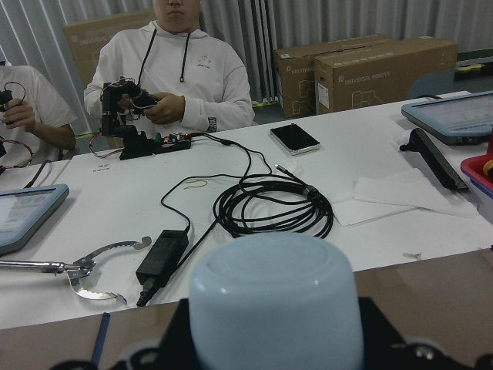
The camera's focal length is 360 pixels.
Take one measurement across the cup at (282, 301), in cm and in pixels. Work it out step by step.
Physical size ≈ 5.6 cm
Endpoints: (189, 301), (357, 301)
Size in pixels = 357 − 189 = 168 px
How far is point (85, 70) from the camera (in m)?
2.578
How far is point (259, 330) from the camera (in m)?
0.103
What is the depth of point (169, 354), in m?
0.111
